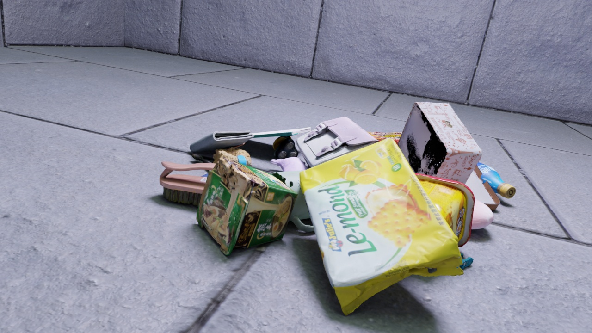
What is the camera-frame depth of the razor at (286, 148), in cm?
108.6
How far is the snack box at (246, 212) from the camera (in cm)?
63.6
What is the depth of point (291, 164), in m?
0.896
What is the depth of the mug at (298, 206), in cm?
71.5
